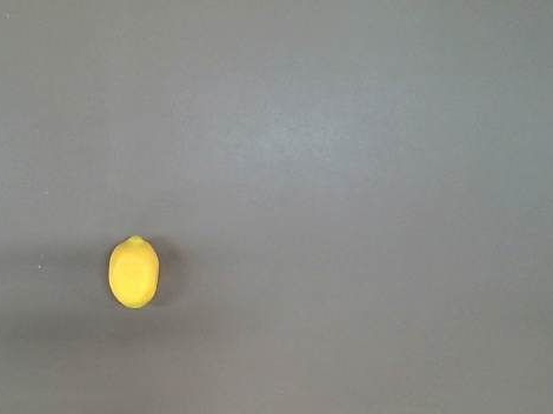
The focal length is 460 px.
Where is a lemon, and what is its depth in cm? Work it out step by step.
Pixel: (135, 264)
Endpoints: (133, 235), (133, 307)
Size in the image = 307 - 235 = 72 px
Actual size ≈ 9.0 cm
Distance = focal length × actual size / size in the image = 460 × 9.0 / 72 = 57.5 cm
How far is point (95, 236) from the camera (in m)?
0.597
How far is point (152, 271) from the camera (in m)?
0.565
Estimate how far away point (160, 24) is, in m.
0.548
